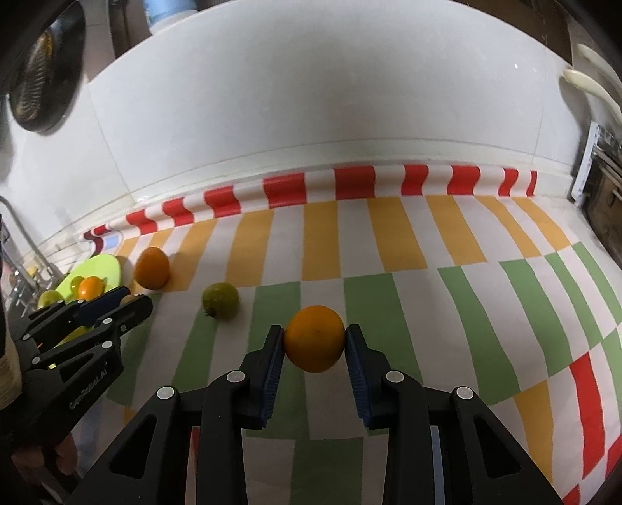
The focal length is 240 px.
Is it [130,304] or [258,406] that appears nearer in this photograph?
[258,406]

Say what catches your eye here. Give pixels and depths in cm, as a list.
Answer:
- small orange (314, 338): 10.1 cm

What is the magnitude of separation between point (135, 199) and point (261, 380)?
1.084ft

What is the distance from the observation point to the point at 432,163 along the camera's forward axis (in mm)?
223

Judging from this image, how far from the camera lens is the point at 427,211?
228 millimetres

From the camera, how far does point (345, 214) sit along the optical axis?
238mm

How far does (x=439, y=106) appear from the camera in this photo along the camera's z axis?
0.190 metres

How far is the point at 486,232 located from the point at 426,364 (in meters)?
0.159

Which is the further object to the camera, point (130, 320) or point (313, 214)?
point (313, 214)

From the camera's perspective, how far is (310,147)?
0.764ft

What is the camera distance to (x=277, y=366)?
8.8 cm

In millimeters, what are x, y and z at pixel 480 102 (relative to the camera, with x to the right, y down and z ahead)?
(191, -190, 175)

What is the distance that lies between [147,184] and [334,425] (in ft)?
1.101

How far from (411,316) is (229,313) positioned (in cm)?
12.8

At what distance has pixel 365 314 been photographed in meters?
0.160

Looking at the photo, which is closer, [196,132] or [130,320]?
[130,320]

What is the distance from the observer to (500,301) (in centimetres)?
14.6

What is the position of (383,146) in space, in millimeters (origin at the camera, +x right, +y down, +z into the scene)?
(74, -132, 229)
